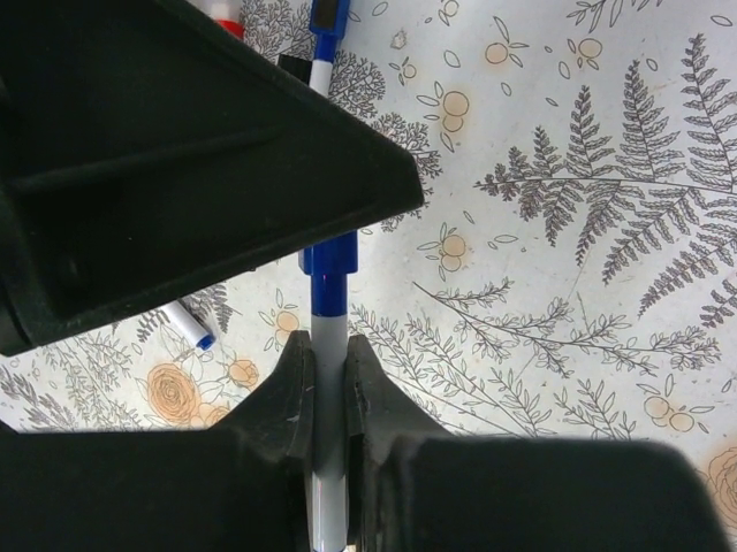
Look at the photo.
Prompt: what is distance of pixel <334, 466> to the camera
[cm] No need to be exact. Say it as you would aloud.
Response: Twelve centimetres

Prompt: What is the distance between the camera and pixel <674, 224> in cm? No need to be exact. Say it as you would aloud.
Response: Twenty centimetres

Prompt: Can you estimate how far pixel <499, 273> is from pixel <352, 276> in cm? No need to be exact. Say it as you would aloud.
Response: Seven centimetres

